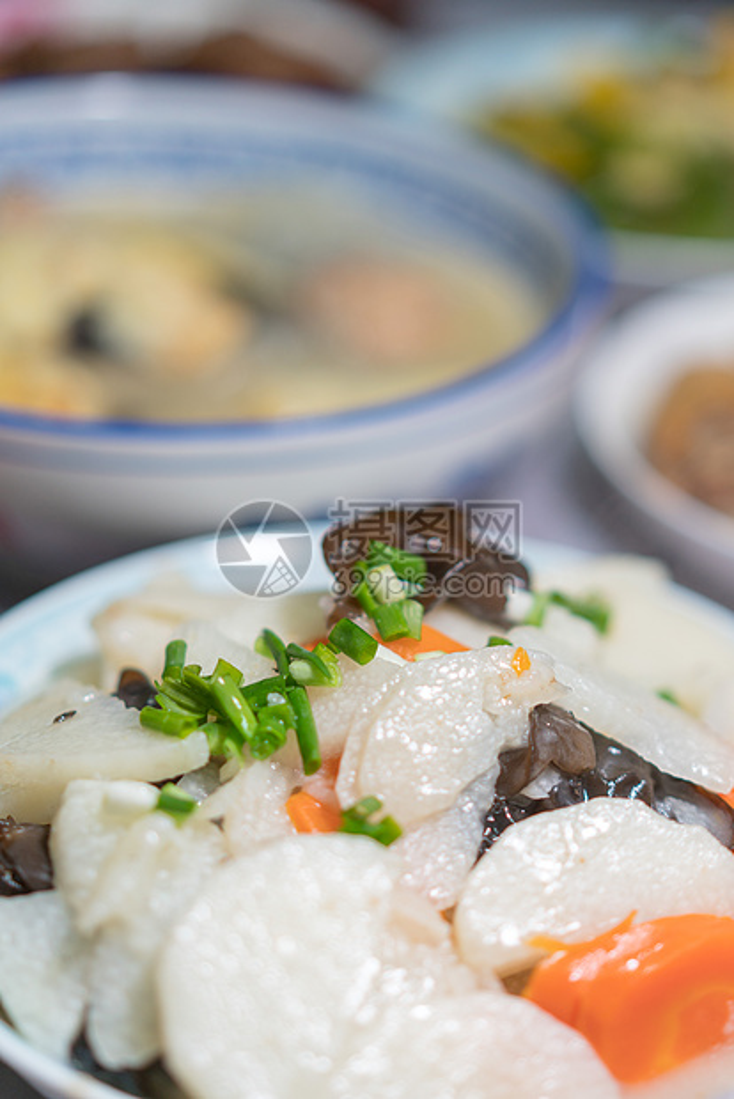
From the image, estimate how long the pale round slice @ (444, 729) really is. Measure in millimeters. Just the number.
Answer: 45
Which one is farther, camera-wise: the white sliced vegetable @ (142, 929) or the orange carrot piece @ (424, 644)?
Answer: orange carrot piece
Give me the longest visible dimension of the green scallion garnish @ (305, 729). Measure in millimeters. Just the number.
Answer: 16
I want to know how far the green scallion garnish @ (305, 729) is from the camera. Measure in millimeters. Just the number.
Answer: 304
